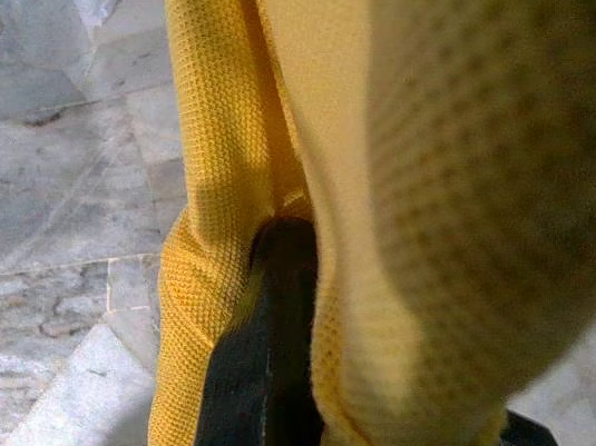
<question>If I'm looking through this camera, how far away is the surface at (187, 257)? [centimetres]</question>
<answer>9.7 centimetres</answer>
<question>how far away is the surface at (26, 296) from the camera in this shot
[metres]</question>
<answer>0.762 metres</answer>
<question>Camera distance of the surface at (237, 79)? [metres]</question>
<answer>0.082 metres</answer>
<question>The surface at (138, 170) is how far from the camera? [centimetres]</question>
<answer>78.0 centimetres</answer>
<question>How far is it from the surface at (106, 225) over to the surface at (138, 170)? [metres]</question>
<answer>0.110 metres</answer>
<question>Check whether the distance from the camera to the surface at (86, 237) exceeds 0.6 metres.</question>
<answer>yes</answer>
